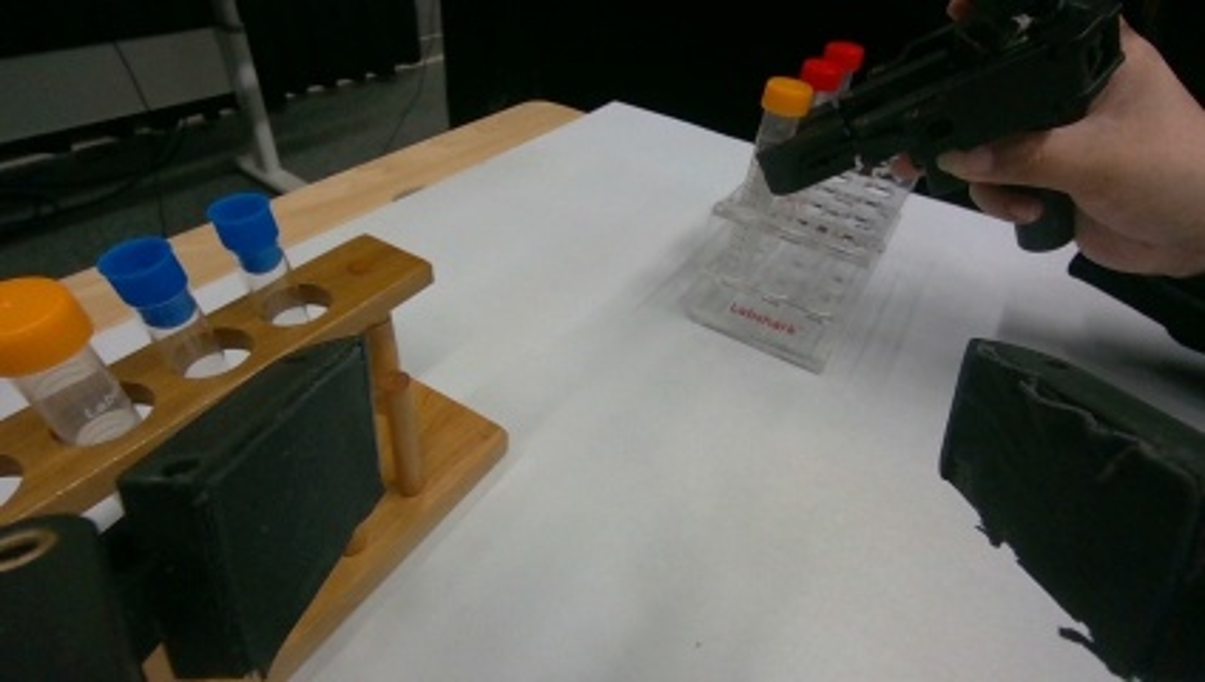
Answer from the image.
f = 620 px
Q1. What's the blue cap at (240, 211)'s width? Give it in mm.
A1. 15 mm.

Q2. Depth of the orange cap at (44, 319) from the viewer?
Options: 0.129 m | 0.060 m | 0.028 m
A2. 0.129 m

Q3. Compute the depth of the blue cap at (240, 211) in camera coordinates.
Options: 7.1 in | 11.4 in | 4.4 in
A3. 7.1 in

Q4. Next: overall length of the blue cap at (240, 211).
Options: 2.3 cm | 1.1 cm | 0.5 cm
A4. 2.3 cm

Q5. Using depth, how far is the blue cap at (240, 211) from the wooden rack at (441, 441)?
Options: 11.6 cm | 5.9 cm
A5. 11.6 cm

